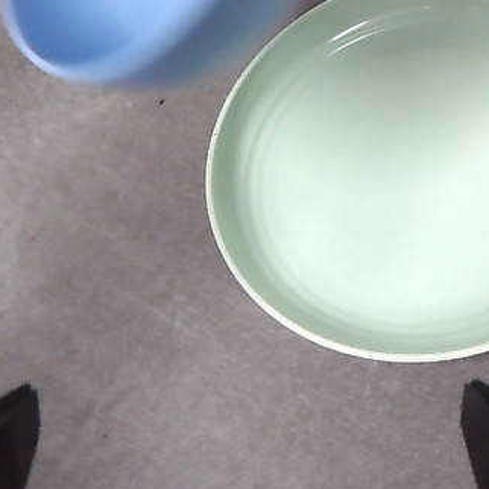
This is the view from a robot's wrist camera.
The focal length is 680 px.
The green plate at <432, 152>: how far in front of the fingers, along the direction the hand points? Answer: 224mm or so.
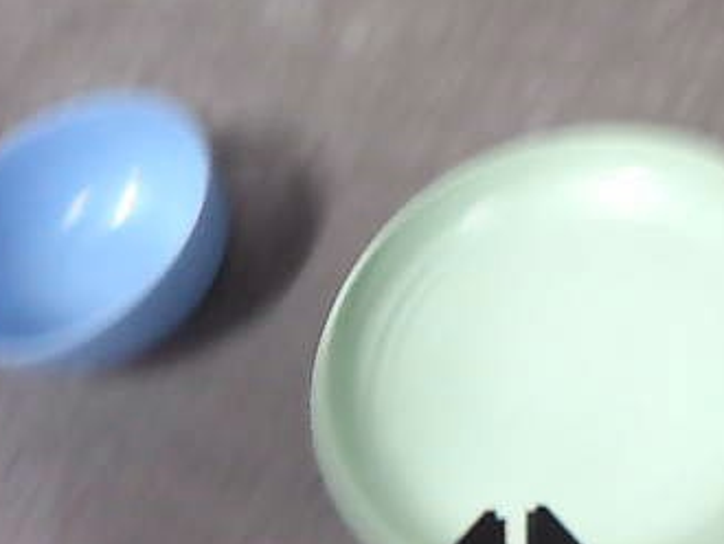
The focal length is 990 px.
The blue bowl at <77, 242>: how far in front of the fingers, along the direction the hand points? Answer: 342mm or so.
